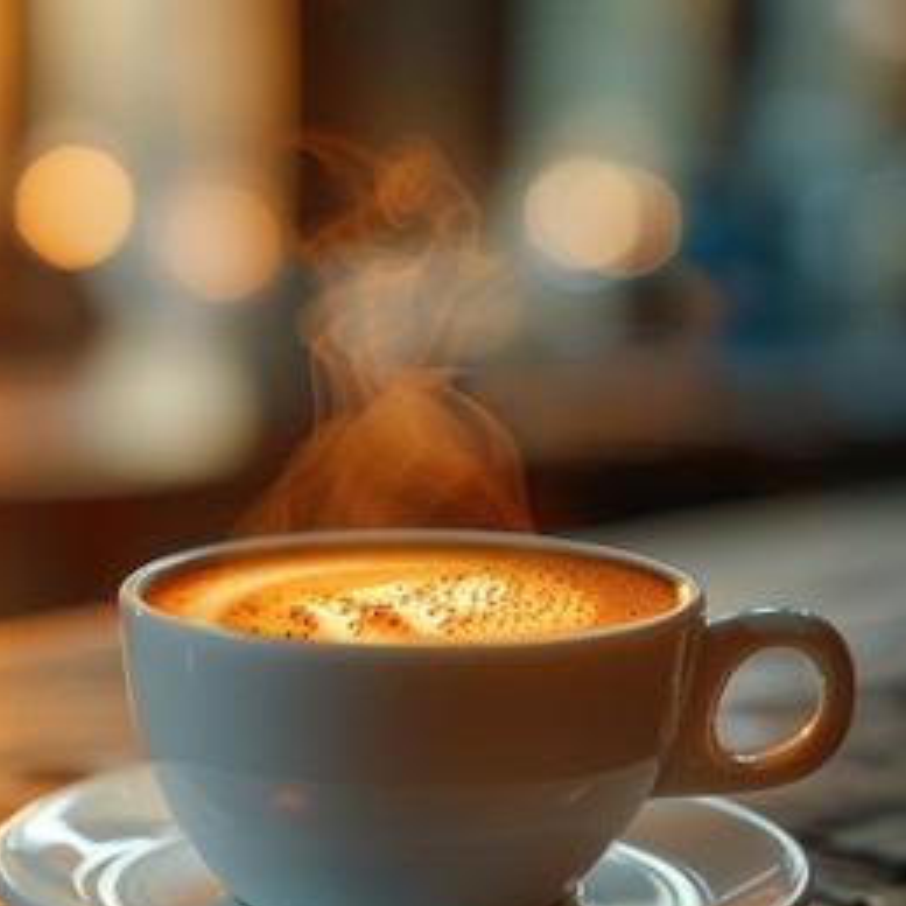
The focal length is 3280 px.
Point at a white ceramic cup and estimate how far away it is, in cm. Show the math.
Location: (449, 746)
Endpoints: (155, 767), (848, 711)
Apparent size = sqrt((848 - 155)**2 + (767 - 711)**2) = 695 px
True size ~ 11.7 cm
Depth = focal length * true size / apparent size = 3280 * 11.7 / 695 = 55.2 cm
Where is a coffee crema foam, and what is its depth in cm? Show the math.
Location: (414, 596)
Endpoints: (148, 596), (687, 596)
Apparent size = 687 - 148 = 539 px
True size ~ 9.9 cm
Depth = focal length * true size / apparent size = 3280 * 9.9 / 539 = 60.2 cm
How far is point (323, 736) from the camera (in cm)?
54.7
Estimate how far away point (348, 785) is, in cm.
54.8
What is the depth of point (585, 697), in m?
0.549
